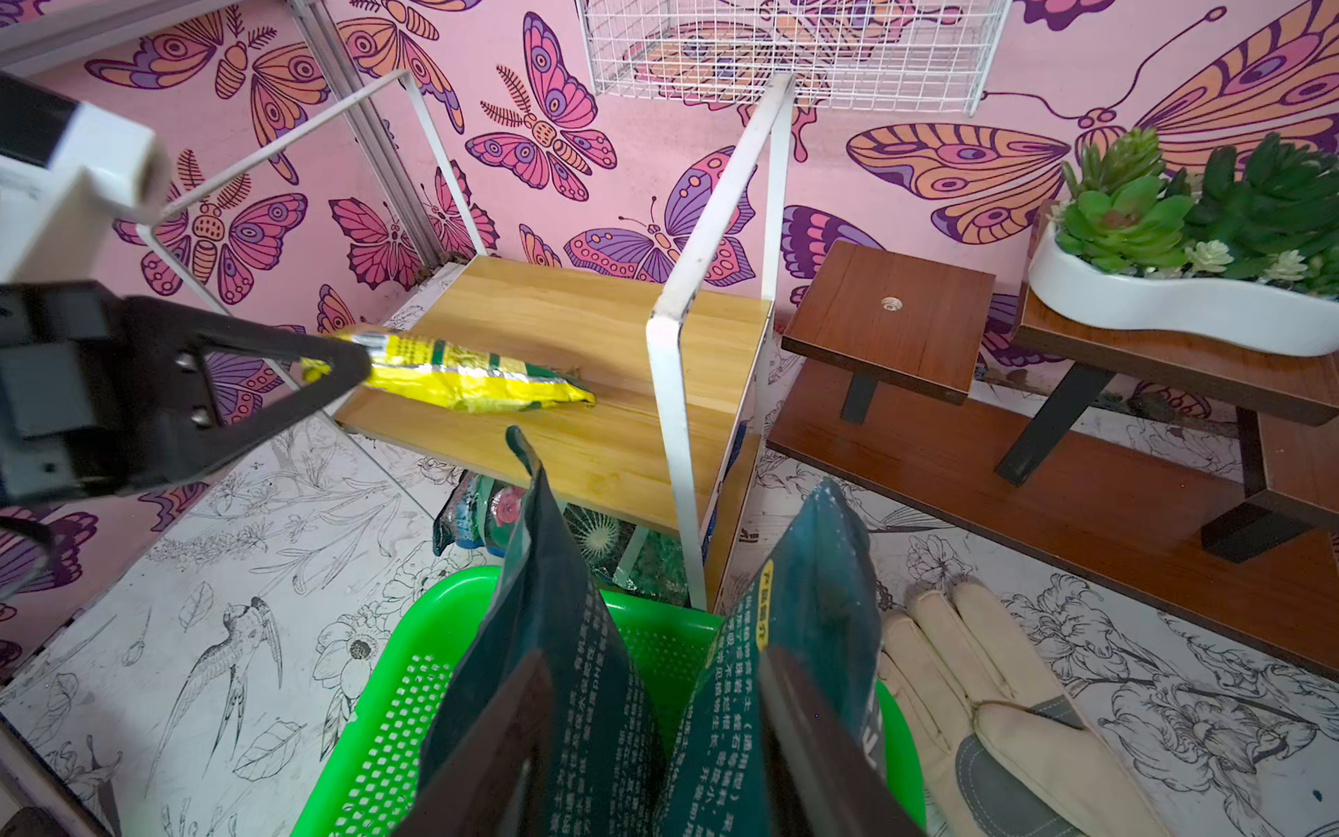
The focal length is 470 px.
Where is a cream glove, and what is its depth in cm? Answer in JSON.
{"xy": [1025, 774], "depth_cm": 33.8}
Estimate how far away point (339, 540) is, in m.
0.533
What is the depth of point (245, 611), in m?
0.494
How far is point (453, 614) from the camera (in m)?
0.387
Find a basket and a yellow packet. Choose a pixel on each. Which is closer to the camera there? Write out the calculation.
Basket: at (360, 800), depth ≈ 32.1 cm
Yellow packet: at (448, 376), depth ≈ 24.2 cm
Compare the depths: 24.2 < 32.1
Answer: yellow packet
